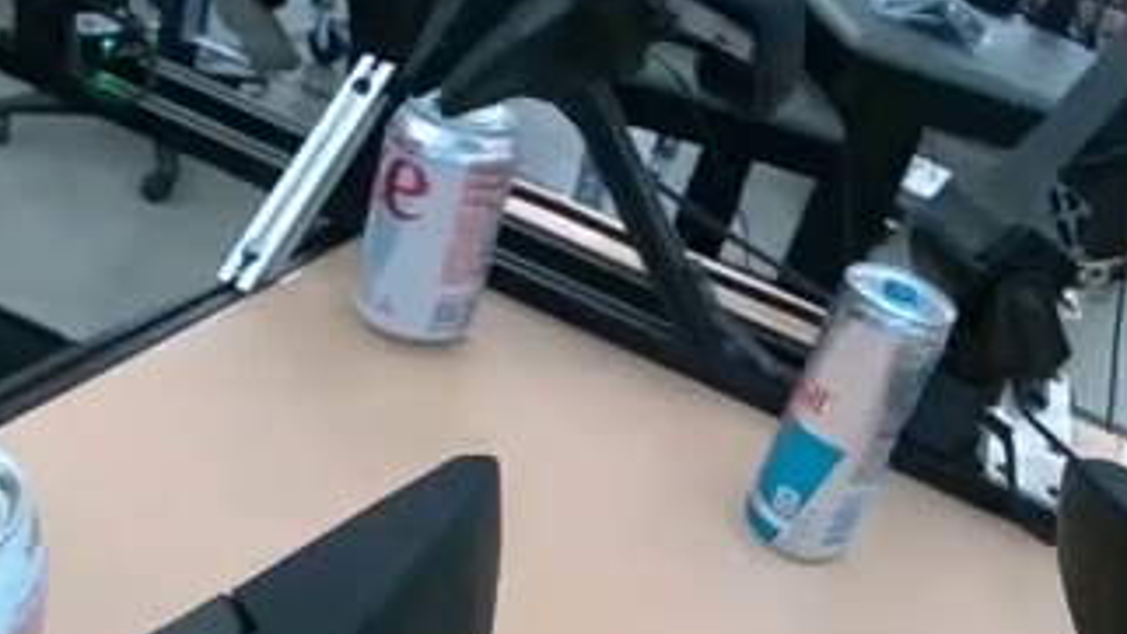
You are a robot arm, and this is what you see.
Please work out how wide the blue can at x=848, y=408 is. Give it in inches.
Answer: around 2.0 inches
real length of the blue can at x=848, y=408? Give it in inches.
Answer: around 5.8 inches
